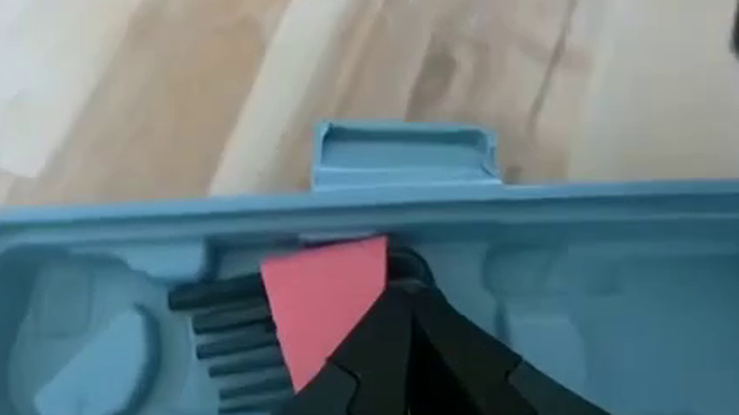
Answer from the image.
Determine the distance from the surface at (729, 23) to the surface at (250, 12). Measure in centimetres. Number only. 11.9
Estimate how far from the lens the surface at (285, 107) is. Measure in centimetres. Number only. 13.8
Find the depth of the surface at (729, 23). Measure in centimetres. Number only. 13.8
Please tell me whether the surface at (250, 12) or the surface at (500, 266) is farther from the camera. surface at (250, 12)
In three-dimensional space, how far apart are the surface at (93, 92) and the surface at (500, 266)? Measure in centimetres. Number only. 11.0
